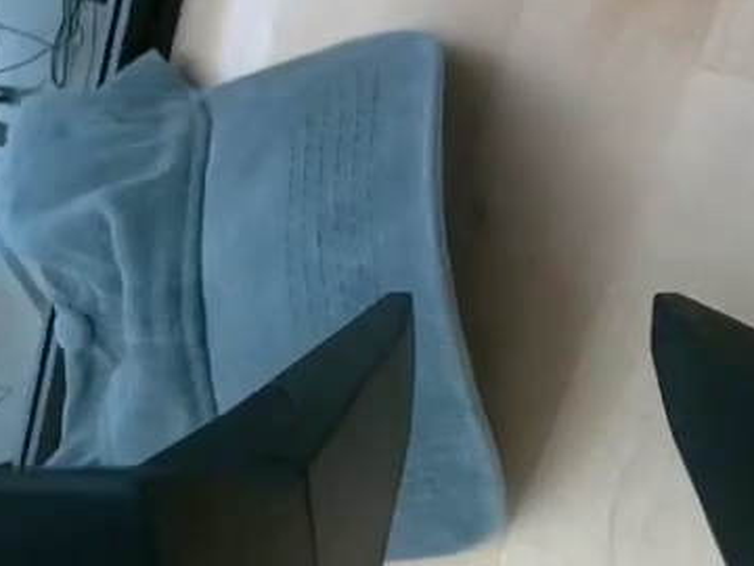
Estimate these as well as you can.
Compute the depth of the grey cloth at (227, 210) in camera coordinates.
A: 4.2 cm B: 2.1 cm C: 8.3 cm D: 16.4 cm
D: 16.4 cm
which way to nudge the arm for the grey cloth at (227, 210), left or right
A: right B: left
B: left
